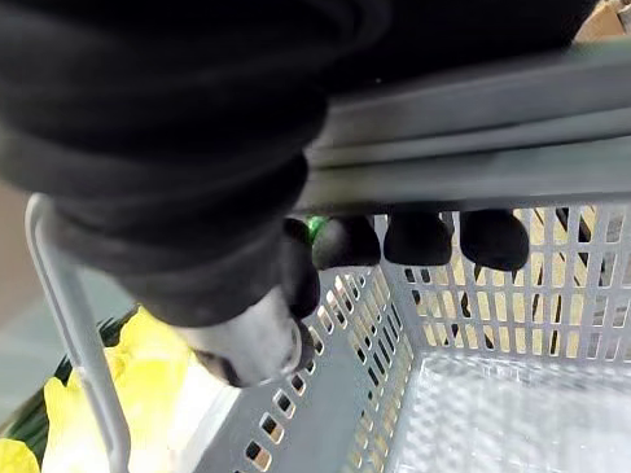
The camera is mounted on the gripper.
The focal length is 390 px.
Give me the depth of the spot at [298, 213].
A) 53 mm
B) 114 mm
B
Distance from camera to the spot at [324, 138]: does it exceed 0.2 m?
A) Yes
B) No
B
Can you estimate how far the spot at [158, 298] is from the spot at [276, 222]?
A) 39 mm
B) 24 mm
B
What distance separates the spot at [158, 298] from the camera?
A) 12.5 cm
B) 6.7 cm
B
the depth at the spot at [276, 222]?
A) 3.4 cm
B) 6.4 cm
B
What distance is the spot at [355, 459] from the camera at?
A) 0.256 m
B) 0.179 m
A
